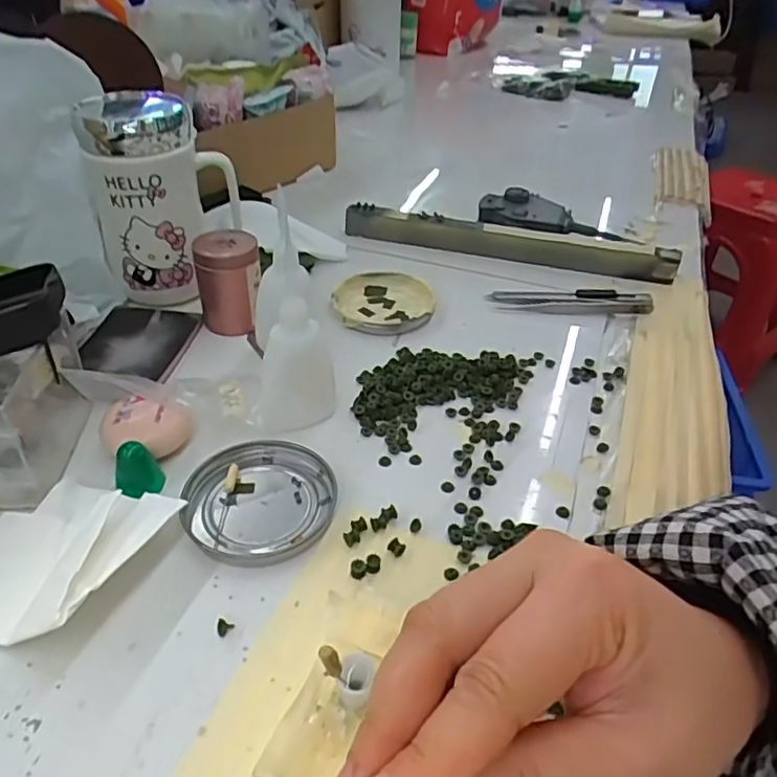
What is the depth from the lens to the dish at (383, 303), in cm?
49.0
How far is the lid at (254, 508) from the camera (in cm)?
33.1
